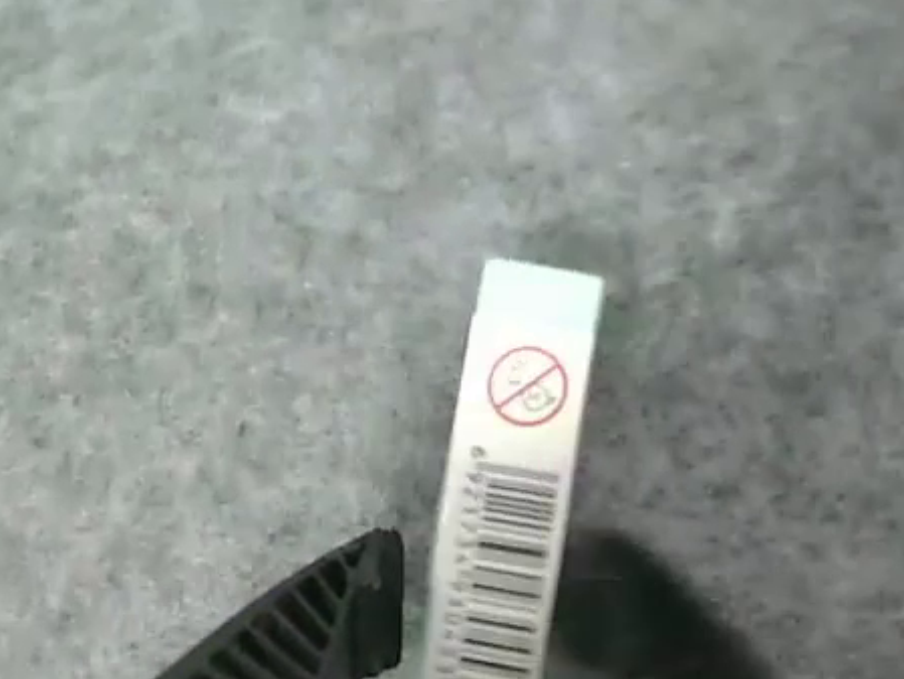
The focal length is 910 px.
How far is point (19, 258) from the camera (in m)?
0.14
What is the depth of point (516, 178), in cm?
12.8
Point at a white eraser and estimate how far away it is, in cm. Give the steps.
Location: (520, 454)
Opposite edges: (442, 495), (569, 514)
Apparent size = √((569 − 442)² + (514 − 495)²) = 128 px
Physical size ≈ 1.6 cm
Depth = focal length × physical size / apparent size = 910 × 1.6 / 128 = 11.4 cm
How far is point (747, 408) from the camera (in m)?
0.12
